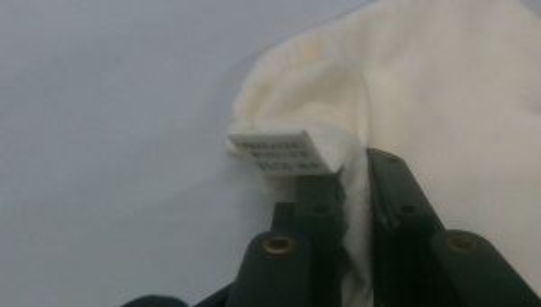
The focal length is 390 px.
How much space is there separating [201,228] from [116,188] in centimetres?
2.5

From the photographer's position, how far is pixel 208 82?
124 mm

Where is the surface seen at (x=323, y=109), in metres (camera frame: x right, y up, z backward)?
(0.013, 0.011, -0.096)

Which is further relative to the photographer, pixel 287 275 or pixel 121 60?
pixel 121 60

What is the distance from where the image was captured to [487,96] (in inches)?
5.14

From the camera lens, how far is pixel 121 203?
10.6 centimetres

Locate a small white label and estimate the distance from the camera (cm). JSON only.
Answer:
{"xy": [282, 150], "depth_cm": 8.1}

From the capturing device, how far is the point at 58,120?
4.52 inches

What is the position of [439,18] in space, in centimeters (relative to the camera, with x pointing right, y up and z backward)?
(6.3, 5.0, -14.1)

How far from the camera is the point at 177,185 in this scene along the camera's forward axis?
0.110m

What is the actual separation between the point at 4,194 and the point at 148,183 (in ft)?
0.113

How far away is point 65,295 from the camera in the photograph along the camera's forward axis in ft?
0.315

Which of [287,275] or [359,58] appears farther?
[359,58]

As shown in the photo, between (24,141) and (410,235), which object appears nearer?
(410,235)

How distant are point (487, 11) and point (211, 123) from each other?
116mm

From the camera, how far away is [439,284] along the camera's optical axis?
0.061 meters

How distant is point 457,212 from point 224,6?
0.102m

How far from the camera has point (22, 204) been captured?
4.10 inches
